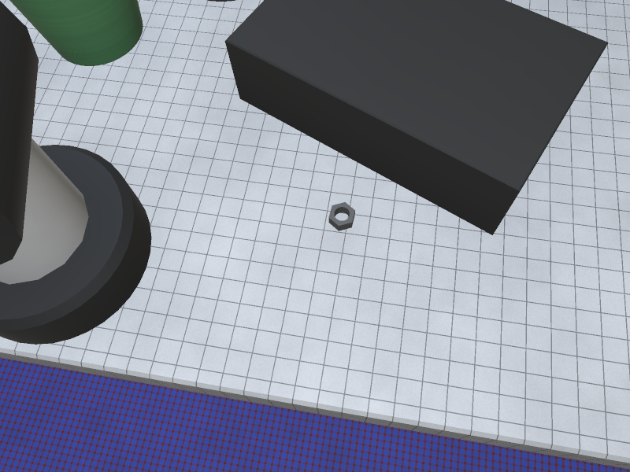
From the viewpoint of this photo, the box at (419, 89) is 26 cm away.
Point (212, 403) is farther from the camera than point (551, 141) by 82 cm.
The distance from the camera to the nut at (340, 209) is 29 cm.
Comparing how far point (502, 265) and point (18, 192) are from the camera, the nearer is point (18, 192).
Relative to the camera, point (72, 175) sits at a depth of 27 cm.
Point (414, 40) is at a depth of 28 cm.
The z-distance from the camera to point (465, 111) is 26 cm.
